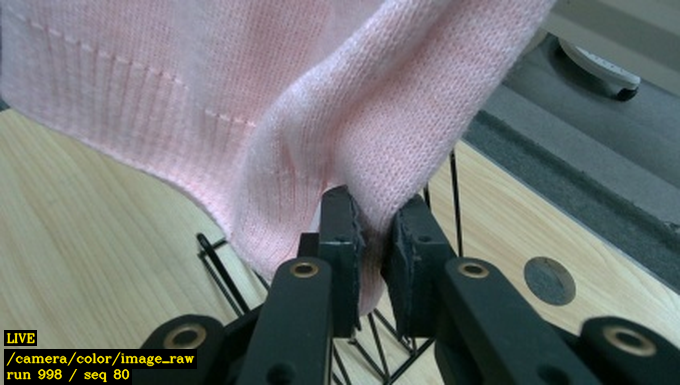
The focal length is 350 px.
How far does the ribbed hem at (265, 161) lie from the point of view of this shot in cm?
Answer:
approx. 12.5 centimeters
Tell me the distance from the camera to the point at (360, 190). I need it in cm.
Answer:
approx. 9.9 centimeters
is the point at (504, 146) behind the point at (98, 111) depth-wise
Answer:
yes
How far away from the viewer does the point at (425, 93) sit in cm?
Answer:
approx. 8.7 centimeters
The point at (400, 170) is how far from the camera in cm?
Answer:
approx. 9.2 centimeters
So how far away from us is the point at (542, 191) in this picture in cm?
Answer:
approx. 114.8 centimeters
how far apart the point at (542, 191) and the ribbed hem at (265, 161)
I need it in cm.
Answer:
approx. 124.2 centimeters
